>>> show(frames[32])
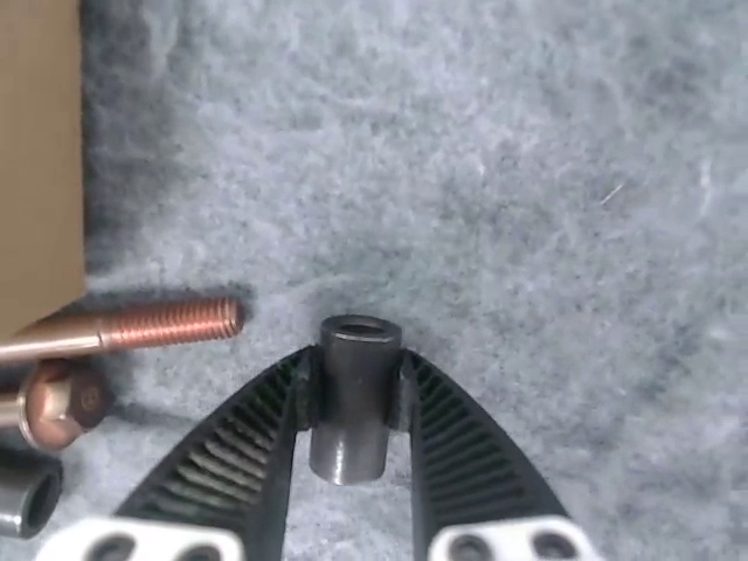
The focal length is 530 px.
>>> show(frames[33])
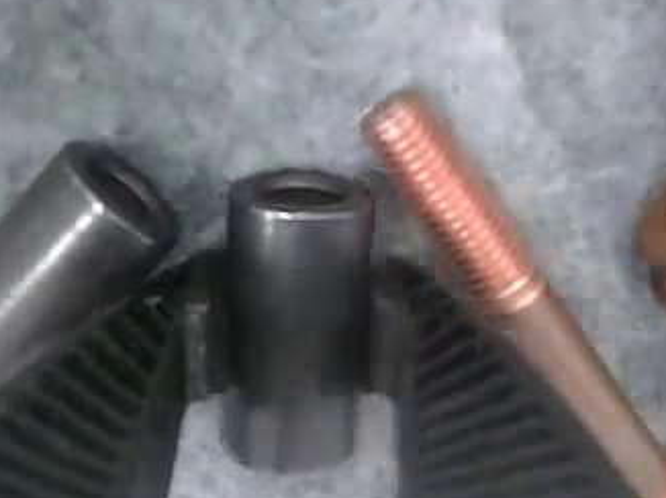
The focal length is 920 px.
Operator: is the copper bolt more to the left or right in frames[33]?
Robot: Right
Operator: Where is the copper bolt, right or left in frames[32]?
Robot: Left
